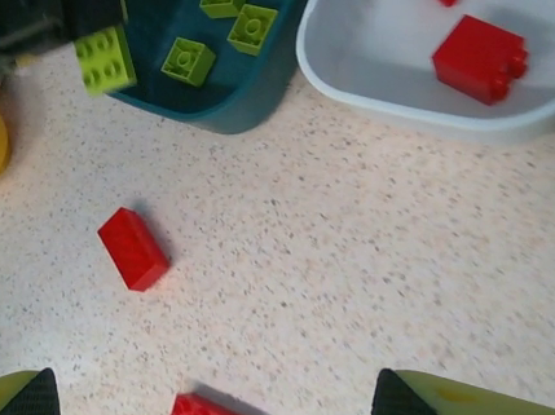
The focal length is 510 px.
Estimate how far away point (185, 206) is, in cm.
41.2
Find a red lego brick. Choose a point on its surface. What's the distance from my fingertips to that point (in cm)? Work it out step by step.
Where the fingertips would meet: pixel (215, 394), depth ≈ 9.3 cm
Red lego brick: pixel (480, 58), depth ≈ 28.8 cm
Forward = object depth - fingertip depth = 28.8 - 9.3 = 19.5 cm
Right of the fingertips ≈ 15.5 cm
Down from the fingertips ≈ -12.0 cm
Distance = √(forward² + right² + down²) = √(19.5² + 15.5² + (-12.0)²) = 27.6 cm
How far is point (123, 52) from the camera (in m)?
0.295
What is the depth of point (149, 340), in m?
0.399
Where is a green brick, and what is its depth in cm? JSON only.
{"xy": [189, 60], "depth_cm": 40.9}
